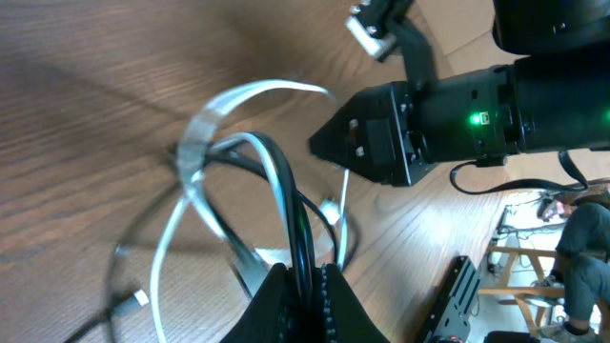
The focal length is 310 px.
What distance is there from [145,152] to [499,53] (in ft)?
2.46

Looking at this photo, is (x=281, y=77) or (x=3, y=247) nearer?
(x=3, y=247)

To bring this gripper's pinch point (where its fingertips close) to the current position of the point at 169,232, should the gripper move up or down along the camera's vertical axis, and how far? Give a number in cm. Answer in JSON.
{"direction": "down", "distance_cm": 2.7}

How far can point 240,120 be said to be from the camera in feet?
1.27

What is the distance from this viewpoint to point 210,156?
0.35 m

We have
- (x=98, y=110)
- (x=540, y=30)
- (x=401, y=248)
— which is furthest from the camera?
(x=401, y=248)

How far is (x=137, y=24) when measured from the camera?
0.34 m

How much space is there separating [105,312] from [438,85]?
322mm

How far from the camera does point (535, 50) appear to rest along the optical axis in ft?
0.49

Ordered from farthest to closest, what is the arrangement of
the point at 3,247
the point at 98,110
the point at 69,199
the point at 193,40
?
1. the point at 193,40
2. the point at 98,110
3. the point at 69,199
4. the point at 3,247

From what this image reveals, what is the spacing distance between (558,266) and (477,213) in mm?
1453

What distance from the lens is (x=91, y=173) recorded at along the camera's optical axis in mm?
283

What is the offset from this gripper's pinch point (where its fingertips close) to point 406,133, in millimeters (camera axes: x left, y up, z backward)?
(-64, 58, -102)

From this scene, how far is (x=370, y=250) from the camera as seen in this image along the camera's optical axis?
463 mm

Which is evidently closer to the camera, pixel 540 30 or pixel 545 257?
pixel 540 30

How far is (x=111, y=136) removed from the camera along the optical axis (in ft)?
0.98

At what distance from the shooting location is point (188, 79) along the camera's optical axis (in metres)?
0.36

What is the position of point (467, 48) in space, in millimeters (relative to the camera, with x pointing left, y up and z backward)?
(-379, 294, -728)

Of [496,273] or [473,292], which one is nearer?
[473,292]

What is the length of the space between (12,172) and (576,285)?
1877 mm

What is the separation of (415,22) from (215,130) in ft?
1.93

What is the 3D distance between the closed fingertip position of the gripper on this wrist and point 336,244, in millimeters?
343

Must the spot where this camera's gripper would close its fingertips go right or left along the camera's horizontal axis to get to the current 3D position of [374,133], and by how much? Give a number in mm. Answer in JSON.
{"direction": "right", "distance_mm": 45}

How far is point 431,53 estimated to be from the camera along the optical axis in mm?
220

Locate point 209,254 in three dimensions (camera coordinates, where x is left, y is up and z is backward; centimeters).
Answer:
(10.4, -8.8, -32.7)

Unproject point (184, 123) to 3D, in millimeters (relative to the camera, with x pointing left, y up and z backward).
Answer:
(138, 54, -345)

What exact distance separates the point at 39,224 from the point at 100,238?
4.5 cm
